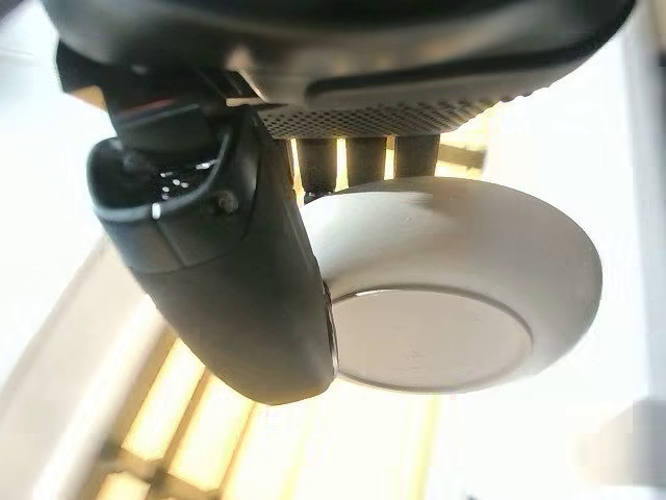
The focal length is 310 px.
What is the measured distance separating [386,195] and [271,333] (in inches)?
2.61

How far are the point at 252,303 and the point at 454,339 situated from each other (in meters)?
0.127

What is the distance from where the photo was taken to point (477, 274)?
0.401 feet

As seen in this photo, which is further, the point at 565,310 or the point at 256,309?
the point at 565,310

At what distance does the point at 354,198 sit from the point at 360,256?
0.022 m

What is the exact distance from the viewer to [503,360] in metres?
0.169

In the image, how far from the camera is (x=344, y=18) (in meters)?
0.039

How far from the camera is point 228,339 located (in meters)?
0.074

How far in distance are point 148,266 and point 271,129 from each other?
4.7cm

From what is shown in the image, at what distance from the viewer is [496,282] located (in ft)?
0.413

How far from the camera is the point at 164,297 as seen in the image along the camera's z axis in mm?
67

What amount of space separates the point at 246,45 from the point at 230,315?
0.049 metres

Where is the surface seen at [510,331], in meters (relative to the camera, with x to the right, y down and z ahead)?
(0.083, 0.034, 0.148)

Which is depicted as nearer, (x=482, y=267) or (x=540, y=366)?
(x=482, y=267)

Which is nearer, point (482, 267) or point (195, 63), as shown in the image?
point (195, 63)

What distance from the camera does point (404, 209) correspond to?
0.113 metres

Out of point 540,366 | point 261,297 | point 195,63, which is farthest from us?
point 540,366

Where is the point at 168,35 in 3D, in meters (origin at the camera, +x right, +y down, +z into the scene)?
(-0.022, -0.029, 0.041)

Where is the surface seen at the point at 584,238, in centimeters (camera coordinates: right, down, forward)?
(10.6, -0.9, 13.2)

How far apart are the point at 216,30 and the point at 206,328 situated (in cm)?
5.6

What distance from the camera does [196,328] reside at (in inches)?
2.85

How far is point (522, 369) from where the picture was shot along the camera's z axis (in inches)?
6.79

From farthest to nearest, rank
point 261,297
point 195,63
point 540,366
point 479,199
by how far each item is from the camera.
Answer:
point 540,366, point 479,199, point 261,297, point 195,63
